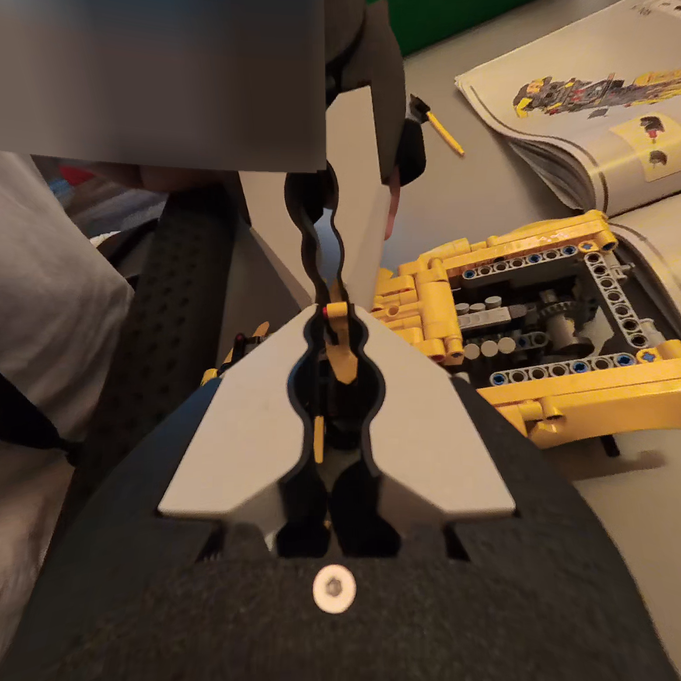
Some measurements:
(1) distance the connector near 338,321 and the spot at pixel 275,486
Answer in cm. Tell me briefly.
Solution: Around 9.2 cm.
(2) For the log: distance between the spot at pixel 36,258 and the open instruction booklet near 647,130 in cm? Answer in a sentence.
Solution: I get 38.3 cm.
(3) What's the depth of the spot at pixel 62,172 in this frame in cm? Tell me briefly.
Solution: Roughly 266.9 cm from the viewpoint.
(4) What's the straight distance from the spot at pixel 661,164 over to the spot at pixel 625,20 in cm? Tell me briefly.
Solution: Roughly 24.6 cm.
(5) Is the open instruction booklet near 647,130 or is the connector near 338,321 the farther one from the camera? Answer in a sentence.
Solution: My answer is the open instruction booklet.
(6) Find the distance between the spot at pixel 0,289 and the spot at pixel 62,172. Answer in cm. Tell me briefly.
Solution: Just about 333.1 cm.
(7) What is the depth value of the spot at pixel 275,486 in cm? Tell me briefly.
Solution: 6.7 cm or so.
